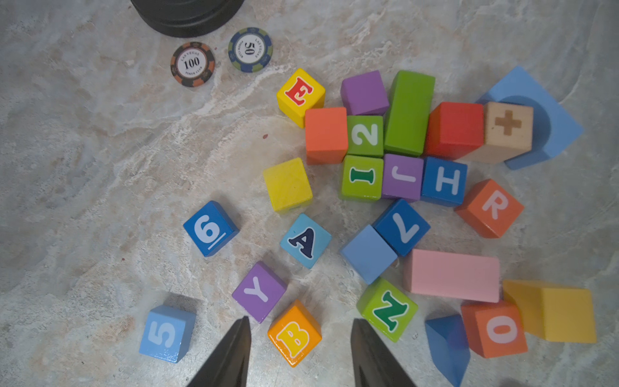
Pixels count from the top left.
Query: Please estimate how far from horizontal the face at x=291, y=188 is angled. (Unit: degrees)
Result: Approximately 1°
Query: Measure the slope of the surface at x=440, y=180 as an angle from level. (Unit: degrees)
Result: Approximately 1°
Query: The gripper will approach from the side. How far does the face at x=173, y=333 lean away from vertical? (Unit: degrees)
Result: Approximately 90°
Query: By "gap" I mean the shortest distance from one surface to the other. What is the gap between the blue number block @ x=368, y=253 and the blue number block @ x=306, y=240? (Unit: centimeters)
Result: Approximately 1.1 cm
